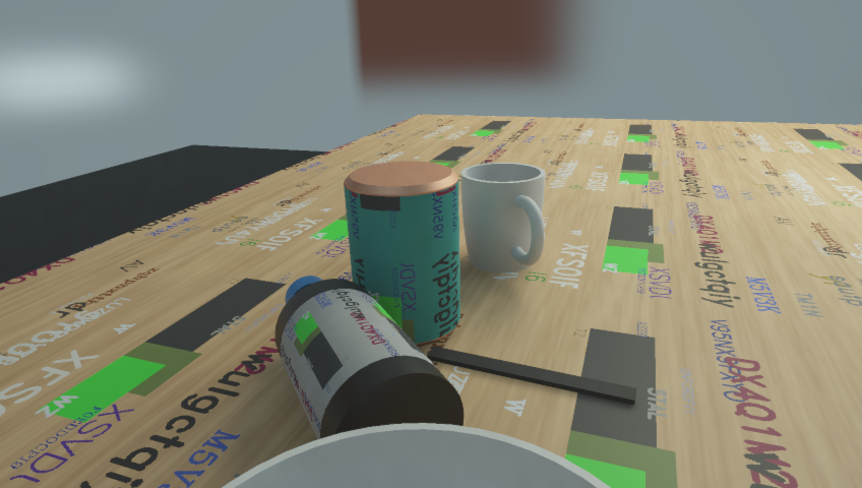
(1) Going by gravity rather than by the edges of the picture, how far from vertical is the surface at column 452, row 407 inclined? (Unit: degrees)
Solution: 0
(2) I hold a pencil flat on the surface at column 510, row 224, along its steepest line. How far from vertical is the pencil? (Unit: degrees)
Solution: 3
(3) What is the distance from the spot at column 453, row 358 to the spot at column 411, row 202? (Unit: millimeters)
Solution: 101
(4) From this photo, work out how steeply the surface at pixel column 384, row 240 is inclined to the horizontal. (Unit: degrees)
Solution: 90
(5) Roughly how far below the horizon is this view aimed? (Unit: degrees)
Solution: 21
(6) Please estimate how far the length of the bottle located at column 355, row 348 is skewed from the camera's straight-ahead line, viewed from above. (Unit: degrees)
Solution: 26
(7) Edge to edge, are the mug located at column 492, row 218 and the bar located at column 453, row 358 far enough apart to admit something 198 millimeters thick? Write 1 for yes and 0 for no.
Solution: 0
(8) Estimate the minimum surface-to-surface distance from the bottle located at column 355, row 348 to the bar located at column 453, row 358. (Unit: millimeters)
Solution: 32
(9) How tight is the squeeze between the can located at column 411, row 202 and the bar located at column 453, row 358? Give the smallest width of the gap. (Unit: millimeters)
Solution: 5
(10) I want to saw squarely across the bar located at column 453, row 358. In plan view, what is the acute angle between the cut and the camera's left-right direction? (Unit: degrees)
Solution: 66
